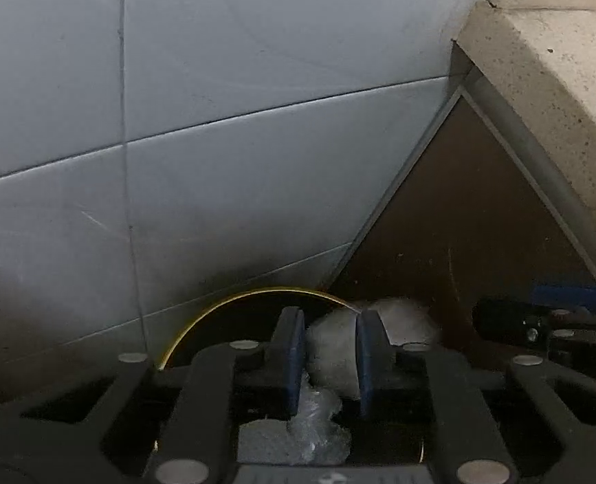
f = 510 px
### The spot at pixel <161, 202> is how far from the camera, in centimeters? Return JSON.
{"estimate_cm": 30.7}

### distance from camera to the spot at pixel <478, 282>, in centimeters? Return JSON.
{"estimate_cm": 38.9}

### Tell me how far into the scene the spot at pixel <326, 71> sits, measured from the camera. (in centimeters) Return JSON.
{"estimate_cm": 27.2}

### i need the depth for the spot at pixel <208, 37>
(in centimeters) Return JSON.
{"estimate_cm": 21.3}

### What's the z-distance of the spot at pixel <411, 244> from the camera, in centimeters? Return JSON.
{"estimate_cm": 45.2}

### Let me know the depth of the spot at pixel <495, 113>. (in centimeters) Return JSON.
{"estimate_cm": 31.0}

